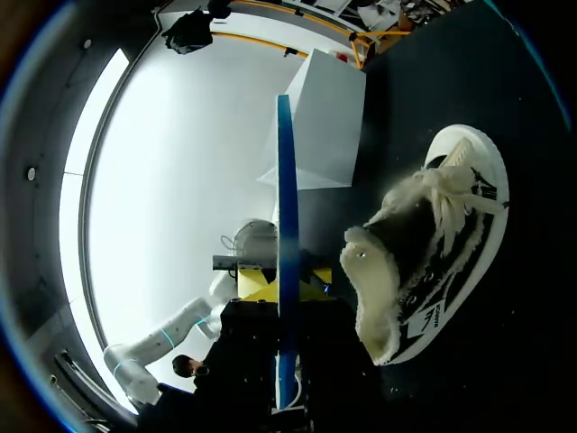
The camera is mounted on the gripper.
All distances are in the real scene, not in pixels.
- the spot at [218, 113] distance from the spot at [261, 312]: 5 ft.
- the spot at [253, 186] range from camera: 5 ft.
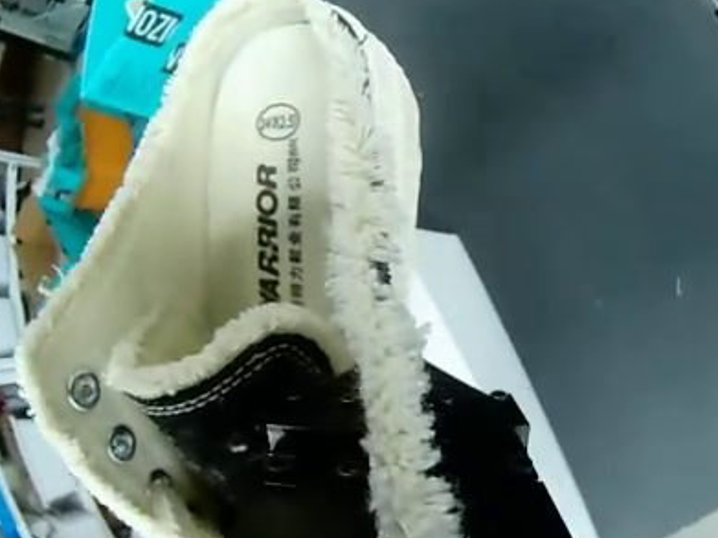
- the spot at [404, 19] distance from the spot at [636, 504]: 2 ft.
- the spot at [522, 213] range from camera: 1 ft.
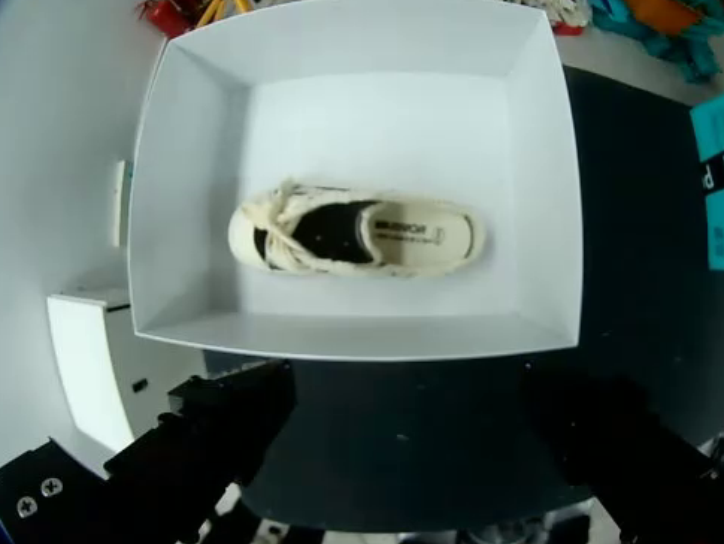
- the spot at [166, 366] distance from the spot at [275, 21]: 5 ft.
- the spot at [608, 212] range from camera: 1 ft.
